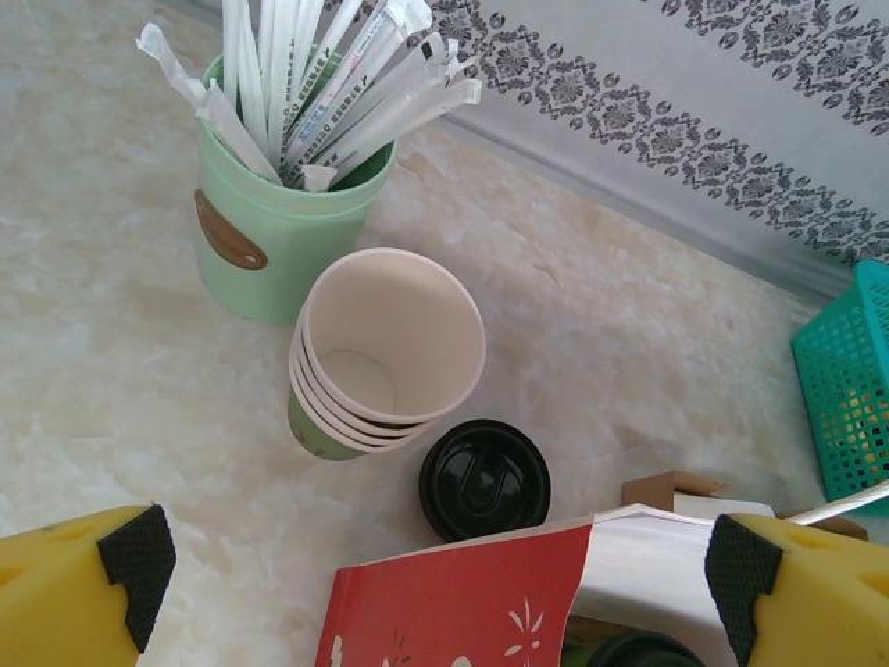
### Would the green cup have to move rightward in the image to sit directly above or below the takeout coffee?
yes

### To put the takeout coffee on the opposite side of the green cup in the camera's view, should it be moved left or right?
left

